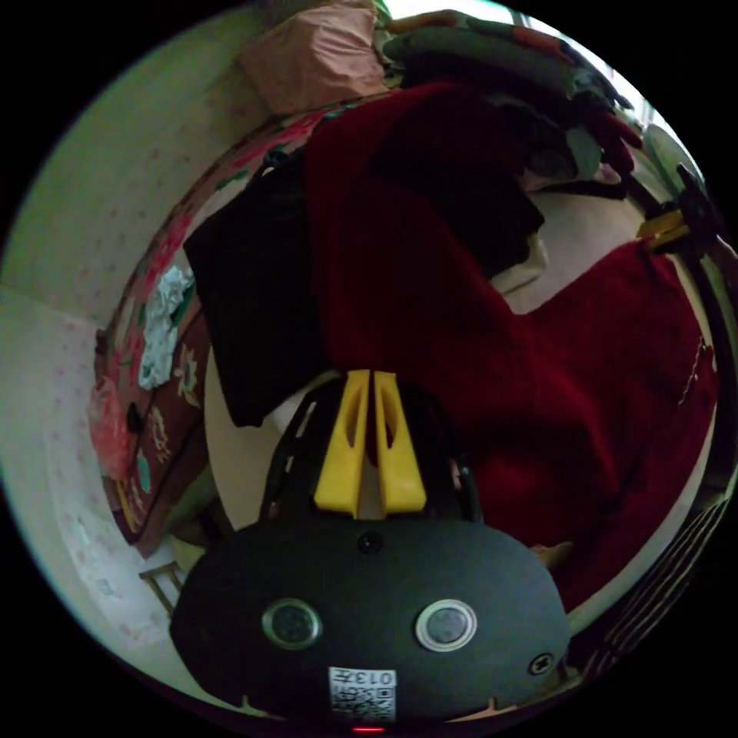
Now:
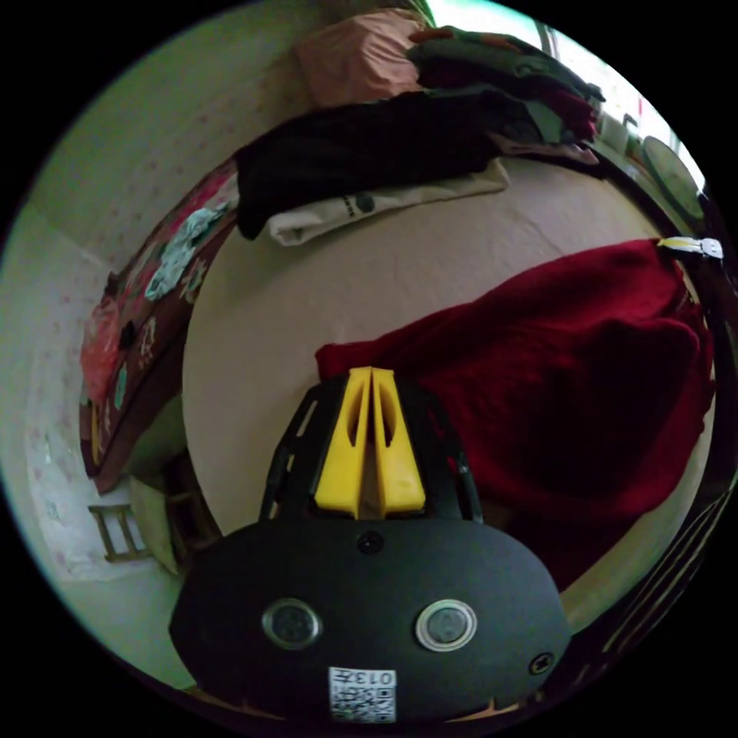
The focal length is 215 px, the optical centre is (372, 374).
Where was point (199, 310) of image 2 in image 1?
[216, 449]
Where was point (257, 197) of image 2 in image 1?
[248, 403]
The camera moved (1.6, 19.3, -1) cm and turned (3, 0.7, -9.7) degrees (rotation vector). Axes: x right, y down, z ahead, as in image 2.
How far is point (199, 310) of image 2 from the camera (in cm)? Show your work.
Same point in image 1: (216, 449)
Lens distortion: too large to triangulate
Estimated depth ≈ 27.5 cm
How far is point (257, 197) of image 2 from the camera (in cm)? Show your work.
Same point in image 1: (248, 403)
Lens distortion: too large to triangulate
Estimated depth ≈ 15.6 cm
